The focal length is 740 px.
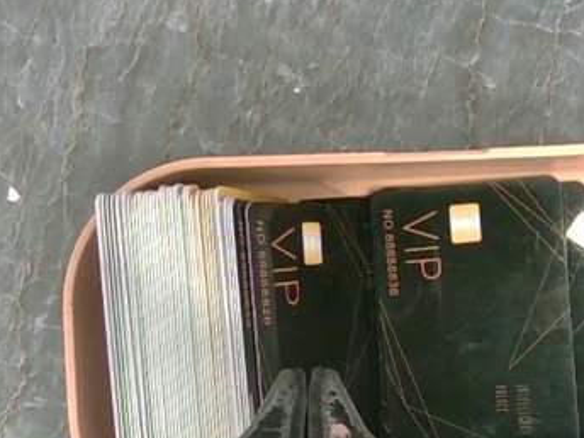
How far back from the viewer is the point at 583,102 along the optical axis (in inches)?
8.56

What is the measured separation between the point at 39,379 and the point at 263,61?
0.12 meters

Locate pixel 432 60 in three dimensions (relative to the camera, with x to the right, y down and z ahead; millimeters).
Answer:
(42, -47, 223)

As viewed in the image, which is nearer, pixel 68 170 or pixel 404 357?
pixel 404 357

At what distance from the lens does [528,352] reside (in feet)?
0.68

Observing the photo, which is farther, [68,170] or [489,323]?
[68,170]

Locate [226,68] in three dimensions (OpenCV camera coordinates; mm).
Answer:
(-20, -45, 230)

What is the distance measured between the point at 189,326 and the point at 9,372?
0.309 ft

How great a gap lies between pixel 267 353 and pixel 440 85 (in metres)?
0.10

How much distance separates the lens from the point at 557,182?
0.21 metres

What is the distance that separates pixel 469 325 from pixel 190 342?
0.276ft

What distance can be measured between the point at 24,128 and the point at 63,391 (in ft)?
0.27

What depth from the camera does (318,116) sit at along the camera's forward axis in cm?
22.6

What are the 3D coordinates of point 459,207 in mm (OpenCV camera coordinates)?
(48, -3, 210)

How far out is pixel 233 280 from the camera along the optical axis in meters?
0.17

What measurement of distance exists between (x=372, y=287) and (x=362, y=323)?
11 mm

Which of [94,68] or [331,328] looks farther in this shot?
[94,68]

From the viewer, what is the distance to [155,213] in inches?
6.68

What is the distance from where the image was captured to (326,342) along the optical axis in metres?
0.21

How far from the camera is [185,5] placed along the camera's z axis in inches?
9.15

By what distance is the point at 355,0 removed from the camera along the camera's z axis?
0.743 ft
